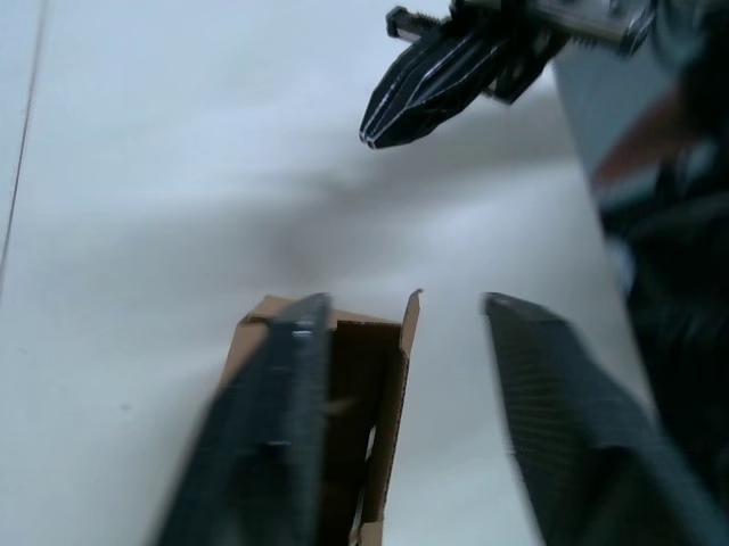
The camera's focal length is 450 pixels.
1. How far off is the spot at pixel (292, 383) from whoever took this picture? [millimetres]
about 65 millimetres
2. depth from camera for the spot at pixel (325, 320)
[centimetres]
about 8.5 centimetres
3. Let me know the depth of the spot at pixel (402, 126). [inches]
about 6.9 inches
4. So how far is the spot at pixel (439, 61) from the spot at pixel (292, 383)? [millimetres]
about 155 millimetres
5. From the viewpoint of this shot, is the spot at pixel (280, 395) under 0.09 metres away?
yes
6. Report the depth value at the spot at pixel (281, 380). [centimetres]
about 6.6 centimetres
